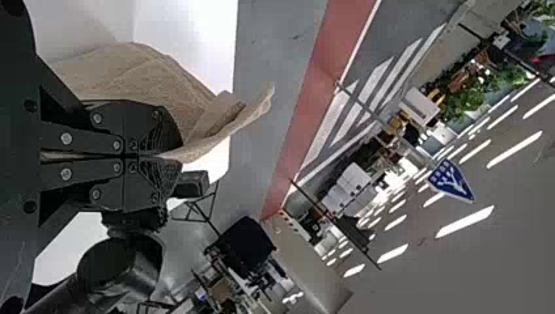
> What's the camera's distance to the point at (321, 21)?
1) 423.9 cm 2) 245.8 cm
2)
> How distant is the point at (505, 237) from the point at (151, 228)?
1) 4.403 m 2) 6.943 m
1)
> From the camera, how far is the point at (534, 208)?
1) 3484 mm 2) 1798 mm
1)
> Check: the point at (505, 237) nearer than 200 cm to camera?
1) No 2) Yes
1)
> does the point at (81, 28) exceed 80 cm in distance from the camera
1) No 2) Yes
1)
